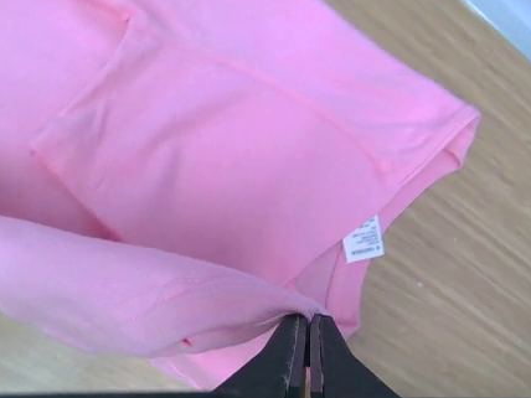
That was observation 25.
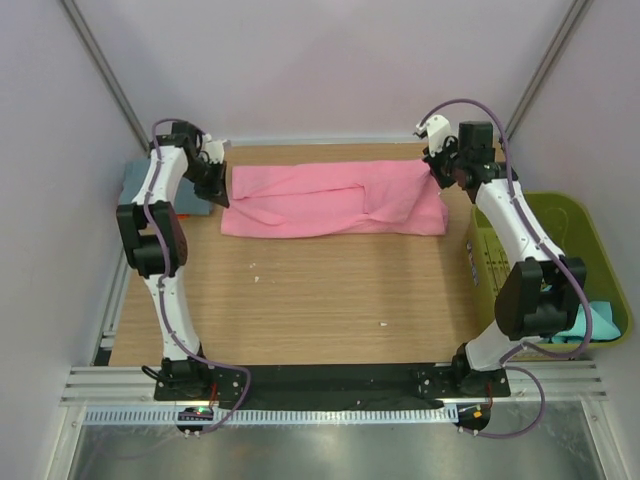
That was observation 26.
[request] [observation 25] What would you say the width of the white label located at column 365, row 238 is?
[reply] Maybe 0.029 meters.
